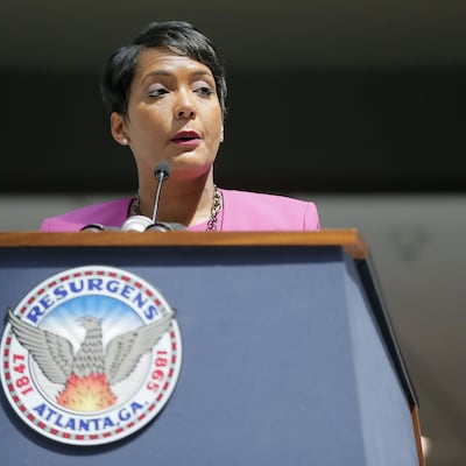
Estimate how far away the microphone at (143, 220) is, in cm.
607.8
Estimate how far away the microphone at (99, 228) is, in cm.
599.9
